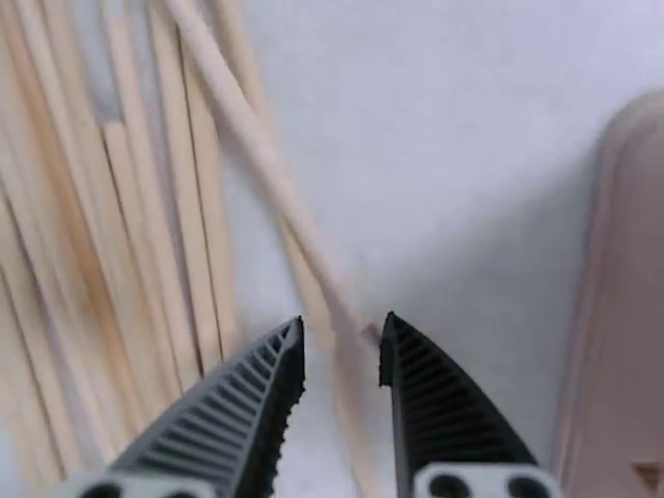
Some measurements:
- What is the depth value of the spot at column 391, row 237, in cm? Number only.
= 13.5
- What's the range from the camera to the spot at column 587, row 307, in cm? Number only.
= 14.2
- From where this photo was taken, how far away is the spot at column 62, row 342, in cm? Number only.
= 14.3
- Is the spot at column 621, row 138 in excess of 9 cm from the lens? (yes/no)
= Yes
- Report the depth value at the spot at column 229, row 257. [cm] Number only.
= 13.5
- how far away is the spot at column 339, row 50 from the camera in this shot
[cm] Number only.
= 11.6
